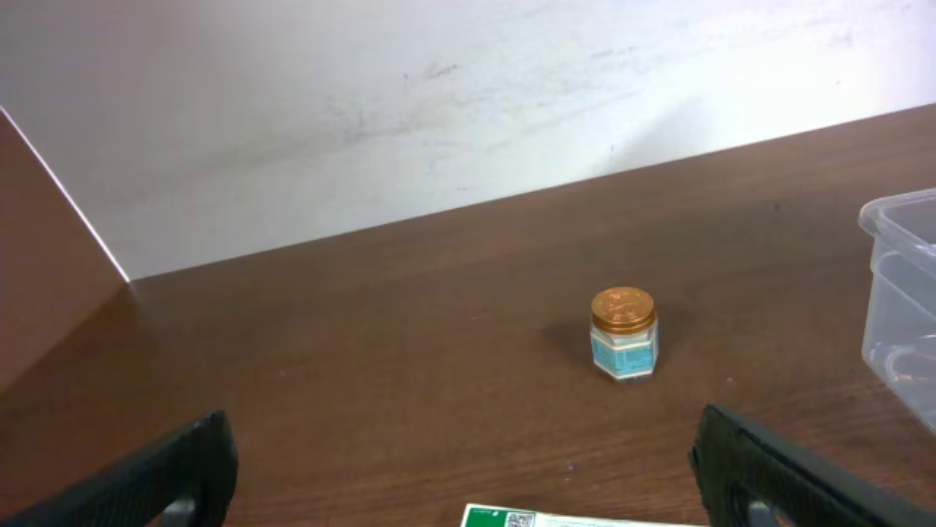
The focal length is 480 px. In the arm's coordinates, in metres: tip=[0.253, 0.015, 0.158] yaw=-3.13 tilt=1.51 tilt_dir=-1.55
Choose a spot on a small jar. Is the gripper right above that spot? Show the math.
Small jar: pixel (625, 341)
Going straight down, the gripper lands: below the picture
Offset right in the picture ≈ 0.070 m
Offset up in the picture ≈ 0.170 m
Picture right, in the arm's axes = (cos(yaw), sin(yaw)) = (cos(-3.13), sin(-3.13)) = (-1.000, -0.012)
Picture up, in the arm's axes = (-sin(yaw), cos(yaw)) = (0.012, -1.000)
Move = offset right × picture right + offset up × picture up = 0.070 × (-1.000, -0.012) + 0.170 × (0.012, -1.000) = (-0.068, -0.171) m
New position = tip + move = (0.253, 0.015) + (-0.068, -0.171) = (0.185, -0.156) m
Length of the move = √((-0.068)² + (-0.171)²) = 0.184 m
Lined up (within 0.02 m)? 0.184 ≥ 0.02, so no
